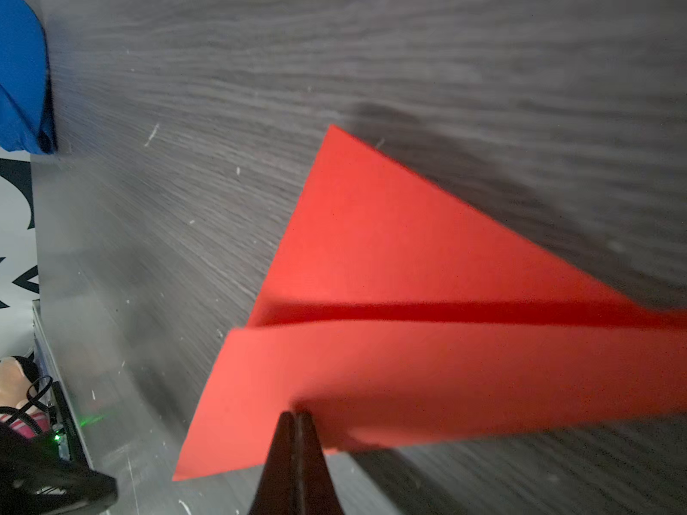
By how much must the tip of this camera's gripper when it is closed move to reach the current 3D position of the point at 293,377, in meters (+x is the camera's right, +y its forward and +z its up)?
(-0.002, 0.006, 0.012)

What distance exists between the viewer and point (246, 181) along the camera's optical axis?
0.351 ft

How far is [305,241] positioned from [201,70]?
8.9 centimetres

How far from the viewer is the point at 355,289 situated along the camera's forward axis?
8.2 centimetres

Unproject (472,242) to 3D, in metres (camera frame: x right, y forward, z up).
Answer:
(0.027, 0.067, 0.003)

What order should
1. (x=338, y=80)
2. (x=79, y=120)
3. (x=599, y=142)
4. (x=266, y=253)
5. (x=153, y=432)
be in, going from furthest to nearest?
(x=79, y=120) → (x=153, y=432) → (x=266, y=253) → (x=338, y=80) → (x=599, y=142)

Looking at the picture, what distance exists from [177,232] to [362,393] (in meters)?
0.117

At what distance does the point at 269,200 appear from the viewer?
0.101 metres

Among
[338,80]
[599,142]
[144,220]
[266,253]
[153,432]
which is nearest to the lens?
[599,142]

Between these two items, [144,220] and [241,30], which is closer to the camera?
[241,30]

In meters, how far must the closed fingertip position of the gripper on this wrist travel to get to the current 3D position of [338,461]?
0.019

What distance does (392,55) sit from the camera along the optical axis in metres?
0.074

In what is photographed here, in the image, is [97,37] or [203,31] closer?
[203,31]

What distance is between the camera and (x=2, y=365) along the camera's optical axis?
44.0cm

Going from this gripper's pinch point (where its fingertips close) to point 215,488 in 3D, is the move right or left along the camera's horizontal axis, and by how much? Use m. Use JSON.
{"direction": "left", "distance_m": 0.053}

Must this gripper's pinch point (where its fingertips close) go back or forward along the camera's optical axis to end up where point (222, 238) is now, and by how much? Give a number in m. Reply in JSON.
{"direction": "forward", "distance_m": 0.026}

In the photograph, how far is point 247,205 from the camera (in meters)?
0.108

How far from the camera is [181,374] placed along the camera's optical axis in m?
0.153

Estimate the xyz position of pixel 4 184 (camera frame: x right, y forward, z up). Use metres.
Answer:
(-0.578, 0.412, 0.118)

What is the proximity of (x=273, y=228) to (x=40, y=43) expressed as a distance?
0.387 m

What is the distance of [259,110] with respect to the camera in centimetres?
9.9

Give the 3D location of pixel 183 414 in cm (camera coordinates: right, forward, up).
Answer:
(-9.4, 15.6, -8.6)

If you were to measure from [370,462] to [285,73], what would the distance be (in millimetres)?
118

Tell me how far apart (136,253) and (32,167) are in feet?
1.341

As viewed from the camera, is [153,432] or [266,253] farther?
[153,432]

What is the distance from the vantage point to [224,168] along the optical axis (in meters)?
0.113

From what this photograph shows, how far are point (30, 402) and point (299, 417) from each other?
1.927ft
